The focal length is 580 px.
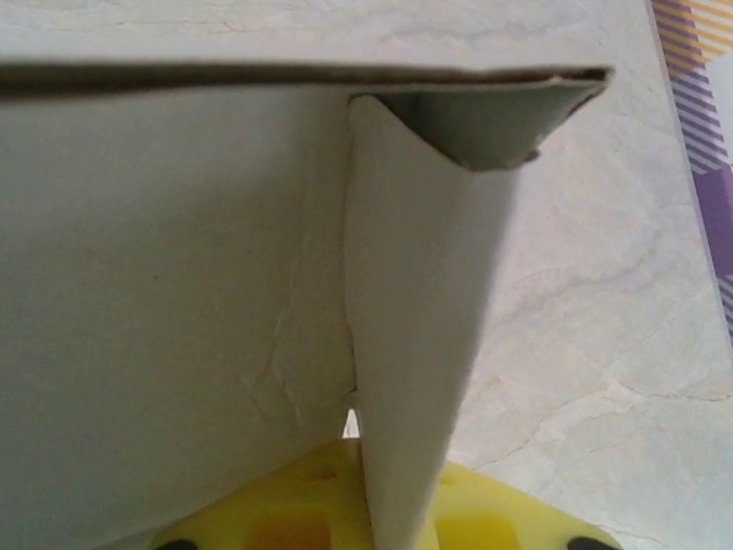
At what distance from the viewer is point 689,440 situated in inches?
14.71

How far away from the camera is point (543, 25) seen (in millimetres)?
375

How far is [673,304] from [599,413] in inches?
4.01

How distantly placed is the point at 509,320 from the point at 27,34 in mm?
271

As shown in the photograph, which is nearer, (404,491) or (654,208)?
(404,491)

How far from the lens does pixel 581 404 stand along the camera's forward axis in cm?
33.9

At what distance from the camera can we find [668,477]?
0.361 metres

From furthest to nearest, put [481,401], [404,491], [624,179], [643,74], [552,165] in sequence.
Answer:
[643,74], [624,179], [552,165], [481,401], [404,491]

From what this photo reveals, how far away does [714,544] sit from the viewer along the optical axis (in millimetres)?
369

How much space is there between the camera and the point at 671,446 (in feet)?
1.200

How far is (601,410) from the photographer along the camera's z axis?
345 mm

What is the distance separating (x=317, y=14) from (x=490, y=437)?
0.243m

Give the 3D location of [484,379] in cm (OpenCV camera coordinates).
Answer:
(6.3, 5.6, 31.3)

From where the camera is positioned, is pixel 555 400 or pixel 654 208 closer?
pixel 555 400

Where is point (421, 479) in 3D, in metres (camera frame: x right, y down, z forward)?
(0.006, 0.022, 0.063)

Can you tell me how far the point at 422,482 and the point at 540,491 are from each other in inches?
11.27

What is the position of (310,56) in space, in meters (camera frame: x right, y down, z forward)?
(-0.029, -0.112, 0.295)

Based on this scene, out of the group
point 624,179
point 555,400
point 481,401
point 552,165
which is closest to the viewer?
point 481,401

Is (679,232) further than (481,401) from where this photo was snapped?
Yes

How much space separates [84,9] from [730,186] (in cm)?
47.4

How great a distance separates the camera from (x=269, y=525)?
71mm

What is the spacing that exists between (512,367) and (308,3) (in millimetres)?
226

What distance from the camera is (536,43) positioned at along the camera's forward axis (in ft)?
1.215
